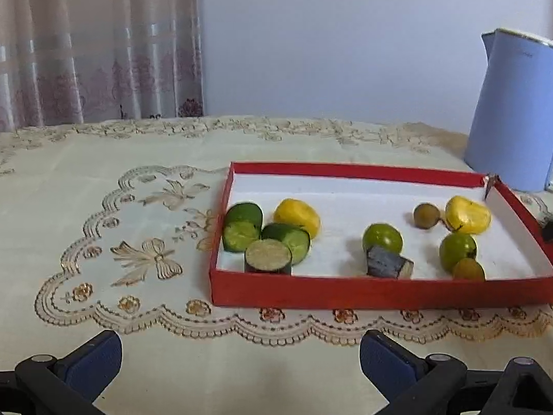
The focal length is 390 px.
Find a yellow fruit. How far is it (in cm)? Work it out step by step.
Location: (292, 211)
Edge pixels: (277, 206), (319, 226)
Size in the image = sqrt((319 - 277)**2 + (226 - 206)**2) = 47 px
Real size ~ 4.1 cm
Depth = focal length * real size / size in the image = 390 * 4.1 / 47 = 34.0 cm
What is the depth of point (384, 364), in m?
0.113
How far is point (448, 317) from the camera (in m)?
0.261
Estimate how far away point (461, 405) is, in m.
0.081
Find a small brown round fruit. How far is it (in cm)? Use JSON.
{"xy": [426, 213], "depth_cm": 34.8}
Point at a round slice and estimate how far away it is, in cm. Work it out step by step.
Location: (269, 255)
Edge pixels: (244, 254), (292, 257)
Size in the image = sqrt((292 - 244)**2 + (257 - 254)**2) = 48 px
Real size ~ 3.3 cm
Depth = focal length * real size / size in the image = 390 * 3.3 / 48 = 26.8 cm
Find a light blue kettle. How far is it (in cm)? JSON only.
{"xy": [516, 137], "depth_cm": 43.1}
